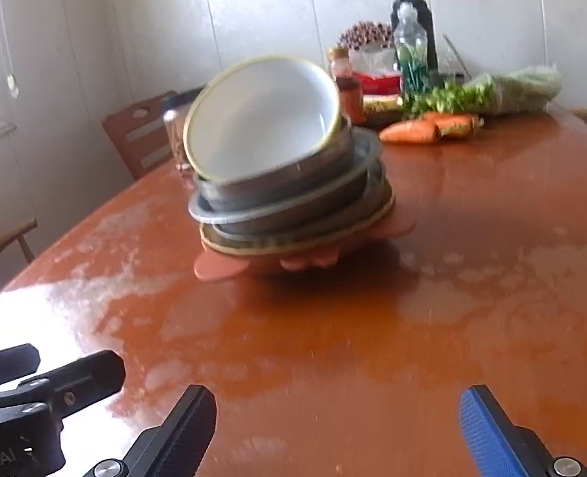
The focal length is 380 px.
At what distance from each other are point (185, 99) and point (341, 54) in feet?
0.825

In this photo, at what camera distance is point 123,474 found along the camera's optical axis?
6.8 centimetres

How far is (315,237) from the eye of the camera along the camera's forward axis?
236 millimetres

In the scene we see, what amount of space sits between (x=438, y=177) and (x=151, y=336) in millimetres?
318

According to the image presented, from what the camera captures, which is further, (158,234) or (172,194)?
(172,194)

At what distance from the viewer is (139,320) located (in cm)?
27.0

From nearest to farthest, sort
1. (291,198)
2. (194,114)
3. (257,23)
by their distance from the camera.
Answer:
(291,198), (194,114), (257,23)

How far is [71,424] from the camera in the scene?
0.187 meters

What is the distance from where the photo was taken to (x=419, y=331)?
195mm

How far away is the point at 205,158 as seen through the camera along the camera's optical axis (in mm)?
264

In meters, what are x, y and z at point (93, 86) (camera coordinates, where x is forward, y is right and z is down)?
(1.312, -0.820, -0.633)

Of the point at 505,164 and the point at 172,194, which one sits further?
the point at 172,194

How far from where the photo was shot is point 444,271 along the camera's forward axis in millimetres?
239

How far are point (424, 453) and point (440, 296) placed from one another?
0.352ft

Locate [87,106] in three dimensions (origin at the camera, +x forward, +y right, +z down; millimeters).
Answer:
(1294, -821, -541)

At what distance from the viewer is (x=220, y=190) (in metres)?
0.232

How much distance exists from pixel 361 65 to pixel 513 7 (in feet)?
2.298

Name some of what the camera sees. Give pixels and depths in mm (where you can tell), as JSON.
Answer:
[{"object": "dark flask", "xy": [427, 21]}, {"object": "bag", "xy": [497, 94], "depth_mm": 561}]
